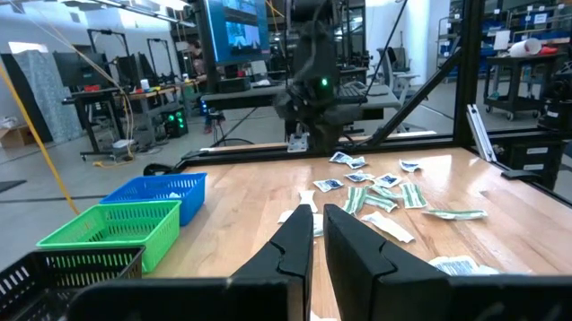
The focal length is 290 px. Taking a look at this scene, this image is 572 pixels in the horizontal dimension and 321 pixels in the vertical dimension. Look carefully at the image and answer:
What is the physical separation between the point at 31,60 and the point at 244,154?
14.035 feet

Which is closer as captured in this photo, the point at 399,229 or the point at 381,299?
the point at 381,299

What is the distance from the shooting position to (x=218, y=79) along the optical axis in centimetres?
120.3

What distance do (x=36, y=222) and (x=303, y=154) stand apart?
241.0cm

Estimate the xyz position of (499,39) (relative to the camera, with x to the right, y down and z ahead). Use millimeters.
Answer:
(2385, -1348, 3207)

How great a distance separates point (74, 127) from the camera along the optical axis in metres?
4.02

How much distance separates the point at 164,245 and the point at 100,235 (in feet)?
0.46

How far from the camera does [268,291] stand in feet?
0.11

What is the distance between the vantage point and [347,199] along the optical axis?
20.47 inches

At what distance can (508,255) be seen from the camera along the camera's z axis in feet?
1.11

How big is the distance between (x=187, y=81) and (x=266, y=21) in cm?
290.1

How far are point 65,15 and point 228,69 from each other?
401.9 centimetres

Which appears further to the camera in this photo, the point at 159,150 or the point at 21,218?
the point at 159,150

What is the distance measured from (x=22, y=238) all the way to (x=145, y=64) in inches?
98.31

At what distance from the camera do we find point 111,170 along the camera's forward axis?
3.04 m

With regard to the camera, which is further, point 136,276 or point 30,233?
point 30,233

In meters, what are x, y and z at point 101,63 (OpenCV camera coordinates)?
(-2.266, -1.198, 3.570)

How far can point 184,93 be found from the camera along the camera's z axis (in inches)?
170.12

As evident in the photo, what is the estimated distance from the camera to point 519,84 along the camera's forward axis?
3082mm

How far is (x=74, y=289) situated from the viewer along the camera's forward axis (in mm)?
360

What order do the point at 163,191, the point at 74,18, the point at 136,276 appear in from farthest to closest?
the point at 74,18
the point at 163,191
the point at 136,276

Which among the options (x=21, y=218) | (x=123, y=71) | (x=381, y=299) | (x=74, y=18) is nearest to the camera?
(x=381, y=299)

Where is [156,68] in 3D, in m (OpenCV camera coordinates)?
(-1.745, -1.240, 3.923)
